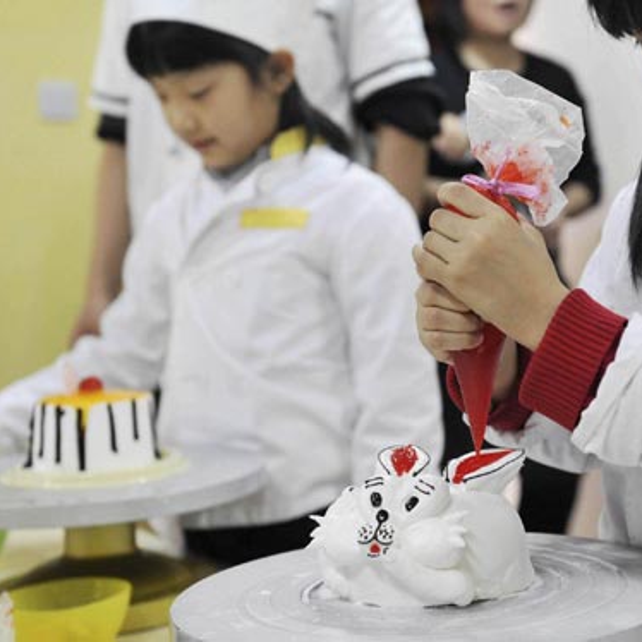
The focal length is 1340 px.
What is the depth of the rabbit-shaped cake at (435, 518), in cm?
85.2
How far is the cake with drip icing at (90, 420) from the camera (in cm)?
141.6
